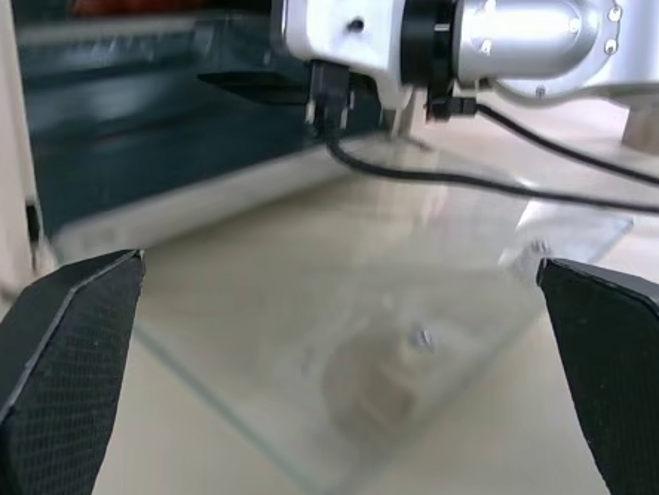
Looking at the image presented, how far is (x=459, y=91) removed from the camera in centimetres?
26.8

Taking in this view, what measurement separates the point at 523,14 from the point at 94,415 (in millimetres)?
233

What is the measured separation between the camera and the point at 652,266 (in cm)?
34.2

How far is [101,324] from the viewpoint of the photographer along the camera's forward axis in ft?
0.26

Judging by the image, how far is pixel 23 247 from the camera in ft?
0.76

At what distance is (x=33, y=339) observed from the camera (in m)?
0.06

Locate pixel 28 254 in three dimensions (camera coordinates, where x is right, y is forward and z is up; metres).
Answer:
(-0.124, 0.235, -0.003)

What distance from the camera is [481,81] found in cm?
26.1

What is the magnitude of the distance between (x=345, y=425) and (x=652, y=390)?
0.17m

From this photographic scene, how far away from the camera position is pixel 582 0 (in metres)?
0.24

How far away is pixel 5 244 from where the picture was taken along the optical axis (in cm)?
23.1

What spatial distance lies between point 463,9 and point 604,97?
0.08 m

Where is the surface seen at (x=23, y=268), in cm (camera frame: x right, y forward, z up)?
(-12.8, 23.7, -0.9)

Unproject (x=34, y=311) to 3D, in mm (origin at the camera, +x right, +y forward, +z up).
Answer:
(-36, 70, -8)

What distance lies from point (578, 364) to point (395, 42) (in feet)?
0.64

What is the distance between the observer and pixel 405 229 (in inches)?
14.08
